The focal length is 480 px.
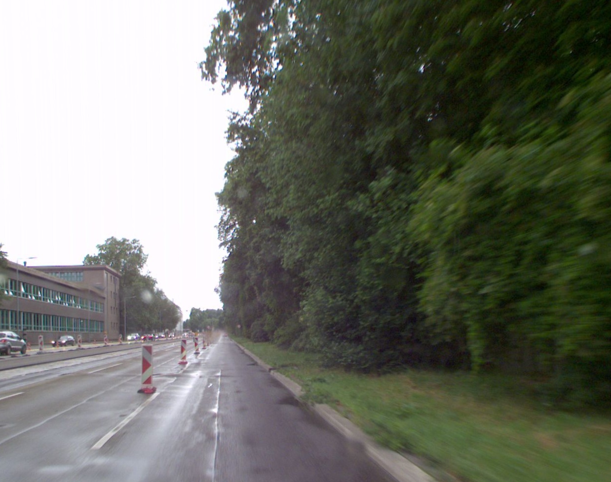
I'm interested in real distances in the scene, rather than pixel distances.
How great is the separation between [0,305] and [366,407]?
5654cm

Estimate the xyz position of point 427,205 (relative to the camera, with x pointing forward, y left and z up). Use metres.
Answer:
(9.19, -2.03, 0.53)

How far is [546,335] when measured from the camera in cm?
747

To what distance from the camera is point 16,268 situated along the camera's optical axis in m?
55.8

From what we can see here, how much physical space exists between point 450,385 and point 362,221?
20.1 feet

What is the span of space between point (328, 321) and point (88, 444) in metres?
10.6

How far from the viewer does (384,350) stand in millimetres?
15626

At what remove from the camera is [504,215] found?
8.22 meters

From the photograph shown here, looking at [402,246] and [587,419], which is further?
[402,246]

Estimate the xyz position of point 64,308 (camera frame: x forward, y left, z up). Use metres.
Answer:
(72.70, 39.89, -10.58)

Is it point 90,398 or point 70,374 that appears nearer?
point 90,398

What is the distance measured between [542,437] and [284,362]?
1403cm

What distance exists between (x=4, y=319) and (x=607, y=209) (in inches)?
2384

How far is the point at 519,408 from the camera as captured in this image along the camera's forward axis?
8.36 m

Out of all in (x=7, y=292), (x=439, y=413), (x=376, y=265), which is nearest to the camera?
(x=439, y=413)

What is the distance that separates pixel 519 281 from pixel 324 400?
13.1 ft

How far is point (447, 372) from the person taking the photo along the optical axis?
13.6m

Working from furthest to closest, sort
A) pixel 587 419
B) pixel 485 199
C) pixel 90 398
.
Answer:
1. pixel 90 398
2. pixel 485 199
3. pixel 587 419

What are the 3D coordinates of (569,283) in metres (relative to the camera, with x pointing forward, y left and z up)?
(7.07, -3.37, -0.63)

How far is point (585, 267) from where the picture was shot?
697 centimetres

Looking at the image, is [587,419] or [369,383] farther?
[369,383]

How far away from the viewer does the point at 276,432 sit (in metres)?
7.09

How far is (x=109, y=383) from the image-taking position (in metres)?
13.2
